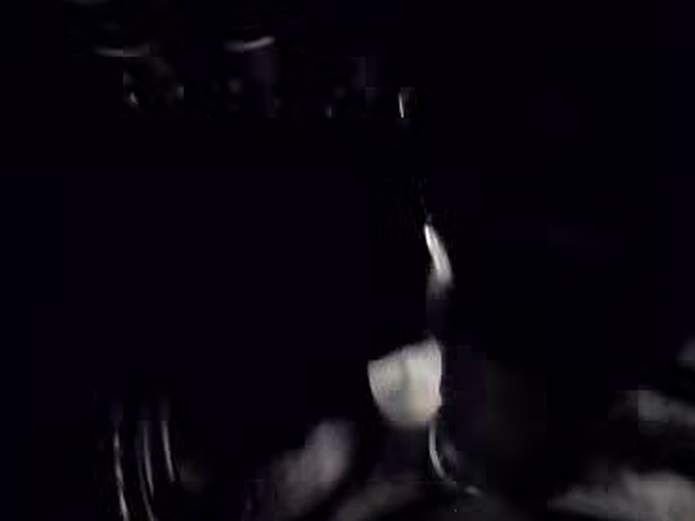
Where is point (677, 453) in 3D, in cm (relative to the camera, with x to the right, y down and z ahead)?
(6.6, 3.9, 11.7)

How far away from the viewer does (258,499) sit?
0.404 ft

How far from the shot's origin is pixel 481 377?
0.122 m

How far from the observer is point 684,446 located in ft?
0.386

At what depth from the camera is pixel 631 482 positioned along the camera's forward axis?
11.7 centimetres

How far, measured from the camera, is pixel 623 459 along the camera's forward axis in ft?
0.389

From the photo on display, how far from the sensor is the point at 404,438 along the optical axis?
144 millimetres

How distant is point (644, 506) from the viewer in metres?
0.116

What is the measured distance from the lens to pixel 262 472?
0.125 meters

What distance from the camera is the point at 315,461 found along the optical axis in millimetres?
129
